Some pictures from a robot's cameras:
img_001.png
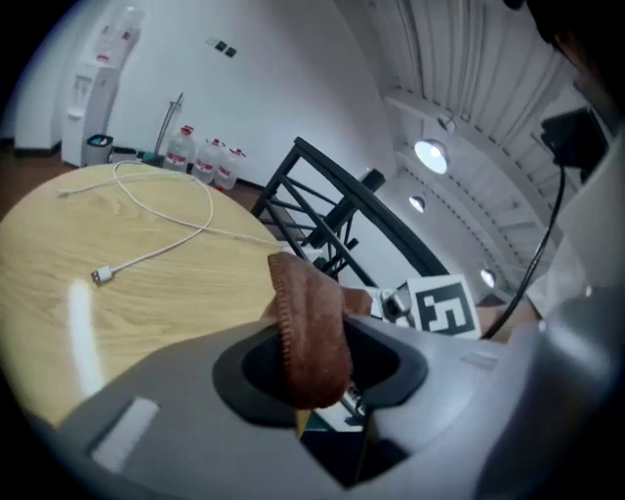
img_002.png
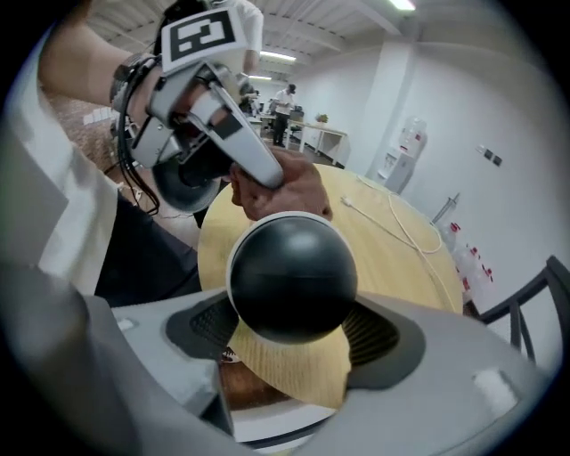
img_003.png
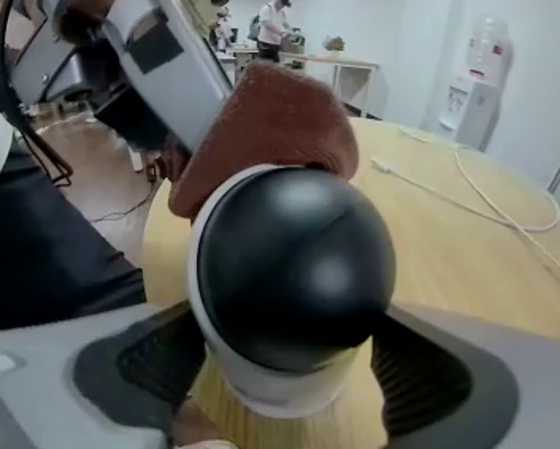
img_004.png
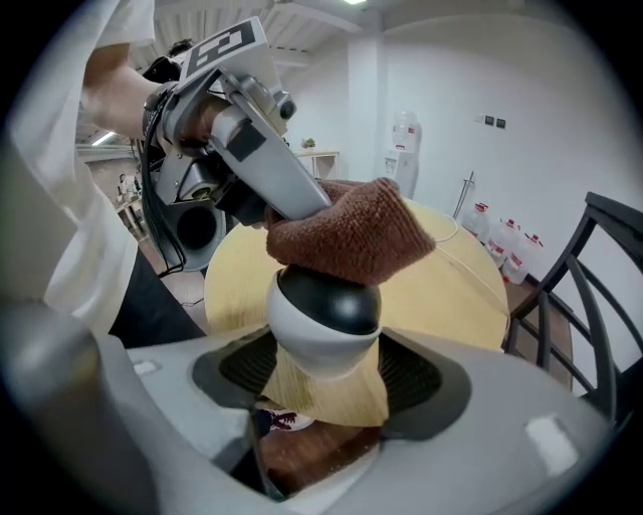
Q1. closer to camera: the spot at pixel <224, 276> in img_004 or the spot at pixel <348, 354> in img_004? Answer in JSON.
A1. {"estimate": "spot at pixel <348, 354> in img_004"}

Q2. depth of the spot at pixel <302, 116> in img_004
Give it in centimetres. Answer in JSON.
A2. {"estimate_cm": 240.1}

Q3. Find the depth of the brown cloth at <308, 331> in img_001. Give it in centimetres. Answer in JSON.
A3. {"estimate_cm": 8.6}

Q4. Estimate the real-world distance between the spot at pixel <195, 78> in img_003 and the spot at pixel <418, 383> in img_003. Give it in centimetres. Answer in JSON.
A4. {"estimate_cm": 14.4}

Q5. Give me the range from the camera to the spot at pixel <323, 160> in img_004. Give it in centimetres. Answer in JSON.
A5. {"estimate_cm": 259.9}

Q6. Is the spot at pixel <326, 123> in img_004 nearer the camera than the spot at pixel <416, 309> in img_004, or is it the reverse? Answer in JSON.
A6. {"estimate": "spot at pixel <416, 309> in img_004"}

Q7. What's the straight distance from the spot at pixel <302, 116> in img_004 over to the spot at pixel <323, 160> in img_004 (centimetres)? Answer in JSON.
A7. {"estimate_cm": 110.4}

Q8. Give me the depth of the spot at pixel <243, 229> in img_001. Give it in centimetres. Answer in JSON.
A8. {"estimate_cm": 31.4}

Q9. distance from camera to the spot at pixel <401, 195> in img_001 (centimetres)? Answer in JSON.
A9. {"estimate_cm": 317.4}

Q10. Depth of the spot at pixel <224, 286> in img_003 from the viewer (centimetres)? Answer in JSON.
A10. {"estimate_cm": 8.0}

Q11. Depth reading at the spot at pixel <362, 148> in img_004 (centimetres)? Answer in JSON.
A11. {"estimate_cm": 174.7}

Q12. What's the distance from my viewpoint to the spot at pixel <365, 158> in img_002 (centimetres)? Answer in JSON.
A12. {"estimate_cm": 168.7}

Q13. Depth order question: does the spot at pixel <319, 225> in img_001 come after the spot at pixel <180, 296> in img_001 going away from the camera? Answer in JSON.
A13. {"estimate": true}

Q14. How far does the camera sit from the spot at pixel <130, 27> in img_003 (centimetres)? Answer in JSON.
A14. {"estimate_cm": 7.0}

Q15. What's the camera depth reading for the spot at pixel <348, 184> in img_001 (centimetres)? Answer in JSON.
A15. {"estimate_cm": 50.5}

